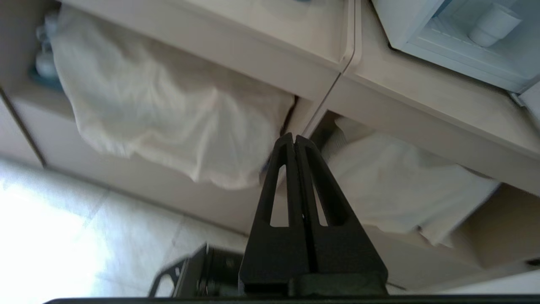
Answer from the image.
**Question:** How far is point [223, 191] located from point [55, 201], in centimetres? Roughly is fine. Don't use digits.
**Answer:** sixty-eight centimetres

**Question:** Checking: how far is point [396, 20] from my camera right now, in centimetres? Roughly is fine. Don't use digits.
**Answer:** sixty centimetres

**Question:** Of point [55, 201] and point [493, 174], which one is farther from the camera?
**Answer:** point [55, 201]

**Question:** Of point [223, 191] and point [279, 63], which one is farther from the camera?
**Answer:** point [223, 191]

